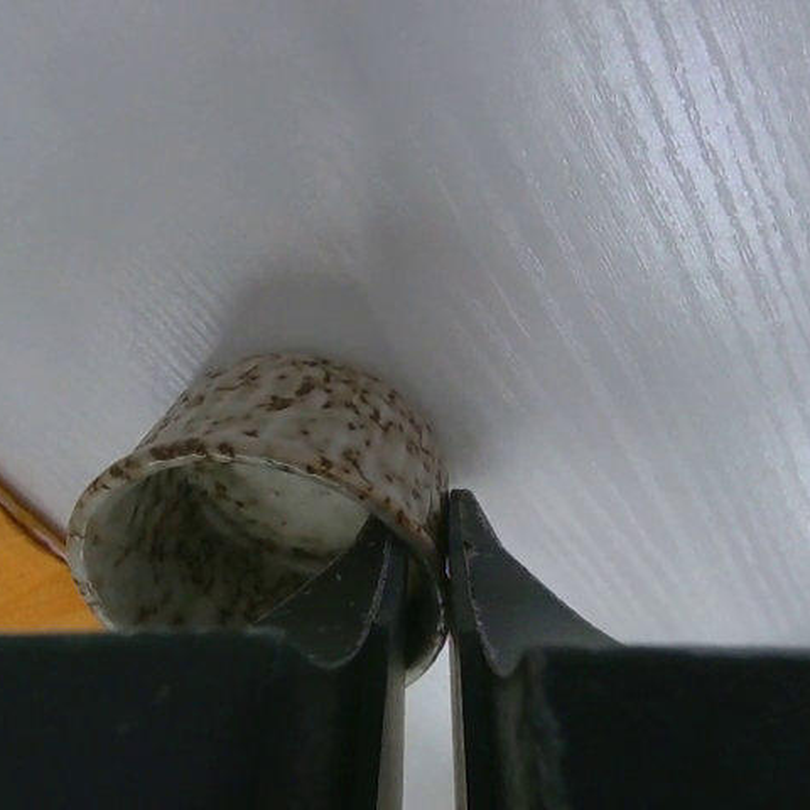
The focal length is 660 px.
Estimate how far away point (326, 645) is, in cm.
7.0
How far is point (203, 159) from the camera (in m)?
0.12
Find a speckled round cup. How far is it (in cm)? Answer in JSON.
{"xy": [255, 481], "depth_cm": 14.8}
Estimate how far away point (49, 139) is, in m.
0.12
